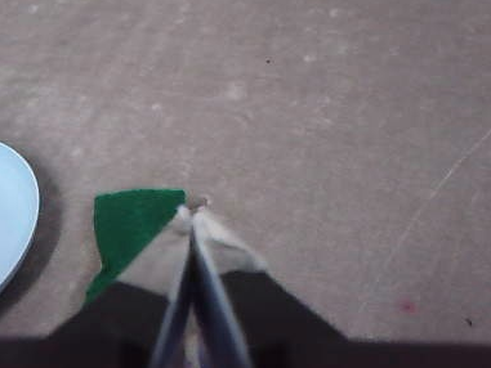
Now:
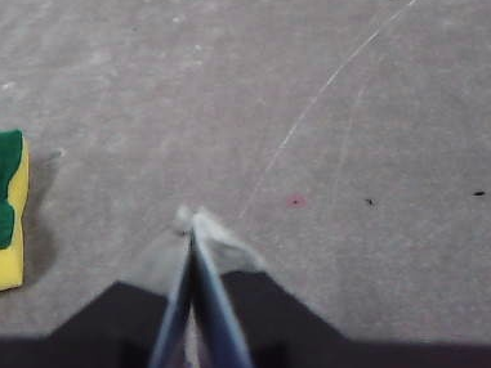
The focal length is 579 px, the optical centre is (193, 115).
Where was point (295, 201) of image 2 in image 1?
[407, 306]
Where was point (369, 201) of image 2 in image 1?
[469, 321]
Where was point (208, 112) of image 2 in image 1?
[335, 185]
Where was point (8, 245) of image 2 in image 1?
hidden
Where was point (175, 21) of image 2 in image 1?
[307, 60]
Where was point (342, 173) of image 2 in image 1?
[449, 285]
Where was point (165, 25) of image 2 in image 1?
[297, 63]
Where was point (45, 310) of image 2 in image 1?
hidden
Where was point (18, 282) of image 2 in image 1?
hidden
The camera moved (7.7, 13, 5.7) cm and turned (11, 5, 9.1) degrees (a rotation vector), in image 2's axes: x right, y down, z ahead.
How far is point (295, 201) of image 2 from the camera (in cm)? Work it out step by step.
In image 1: (407, 306)
Lens distortion: small
Without the rotation = (407, 306) rotated by (-11, -5, -9.1) degrees = (403, 395)
Shift in y = 395 - 201 = 194 px
Pixels from centre = 395 - 115 = 280 px
Depth = (focal length * move down - pixels from centre * move ahead) / shift = (579 * 13 - 280 * 5.7) / 194 = (7527 - 1596) / 194 = 5931 / 194 = 30.6 cm
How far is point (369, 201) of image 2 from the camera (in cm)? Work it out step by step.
In image 1: (469, 321)
Lens distortion: small
Without the rotation = (469, 321) rotated by (-11, -5, -9.1) degrees = (468, 398)
Shift in y = 398 - 201 = 197 px
Pixels from centre = 398 - 115 = 283 px
Depth = (focal length * move down - pixels from centre * move ahead) / shift = (579 * 13 - 283 * 5.7) / 197 = (7527 - 1613.1) / 197 = 5913.9 / 197 = 30.0 cm
